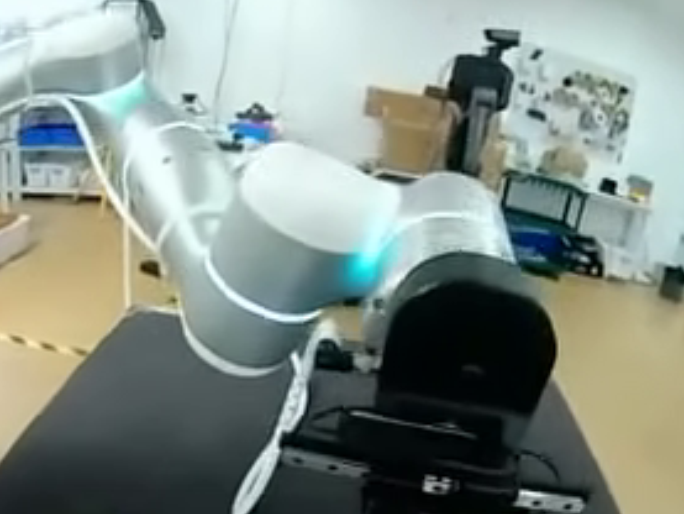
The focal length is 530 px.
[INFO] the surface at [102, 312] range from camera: 2.34 m.
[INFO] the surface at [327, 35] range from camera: 4.02 m.
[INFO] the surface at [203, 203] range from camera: 0.42 m.
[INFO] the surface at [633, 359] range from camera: 2.63 m.
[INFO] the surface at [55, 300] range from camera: 2.40 m.
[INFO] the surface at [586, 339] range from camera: 2.80 m.
